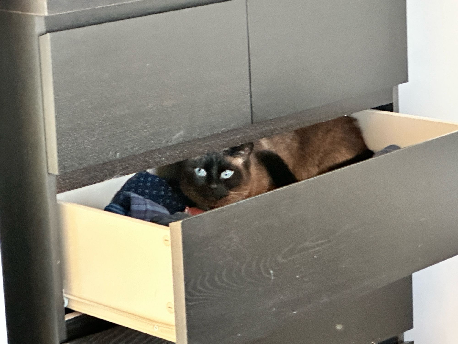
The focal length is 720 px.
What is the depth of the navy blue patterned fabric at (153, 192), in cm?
173.8
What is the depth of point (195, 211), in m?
1.795
